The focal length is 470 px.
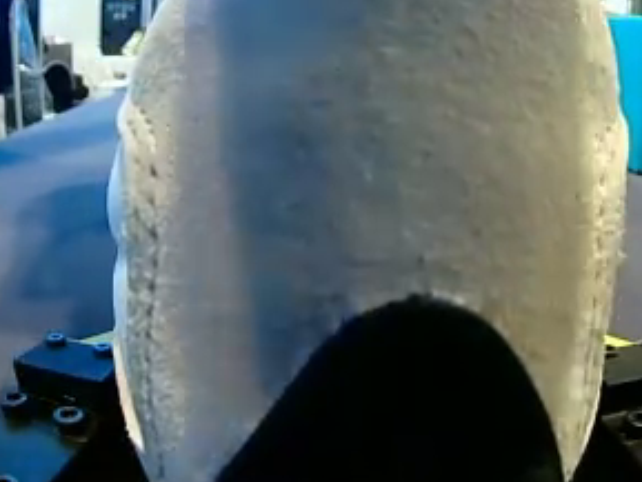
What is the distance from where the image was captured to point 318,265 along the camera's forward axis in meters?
0.049

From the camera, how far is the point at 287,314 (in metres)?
0.050

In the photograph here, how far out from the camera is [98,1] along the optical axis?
3.921m

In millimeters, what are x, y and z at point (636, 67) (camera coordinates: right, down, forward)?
(283, -143, 327)

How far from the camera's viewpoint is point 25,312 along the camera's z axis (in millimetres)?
164

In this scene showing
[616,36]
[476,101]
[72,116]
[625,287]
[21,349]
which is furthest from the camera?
[72,116]

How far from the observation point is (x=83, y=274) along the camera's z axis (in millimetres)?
197

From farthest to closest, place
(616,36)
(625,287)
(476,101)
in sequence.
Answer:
(616,36), (625,287), (476,101)

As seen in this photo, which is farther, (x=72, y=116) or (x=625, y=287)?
(x=72, y=116)

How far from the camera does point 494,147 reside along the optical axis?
1.83 inches

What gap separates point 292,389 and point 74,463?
4.0cm

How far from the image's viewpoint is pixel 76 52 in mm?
3689

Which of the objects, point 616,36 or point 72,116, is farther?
point 72,116

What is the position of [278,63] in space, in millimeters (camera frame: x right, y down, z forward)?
(-5, -18, 46)

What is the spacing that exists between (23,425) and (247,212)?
0.058 metres

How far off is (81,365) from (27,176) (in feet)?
1.018

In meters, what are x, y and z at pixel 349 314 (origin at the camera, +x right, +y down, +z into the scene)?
(0.003, 0.008, 0.049)

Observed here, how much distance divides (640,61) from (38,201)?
0.493 meters

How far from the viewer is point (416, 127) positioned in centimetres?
4.6

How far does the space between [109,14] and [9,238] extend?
4871 millimetres

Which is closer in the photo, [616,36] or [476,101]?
[476,101]

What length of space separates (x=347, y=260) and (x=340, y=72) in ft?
0.064

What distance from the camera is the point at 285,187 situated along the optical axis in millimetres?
48
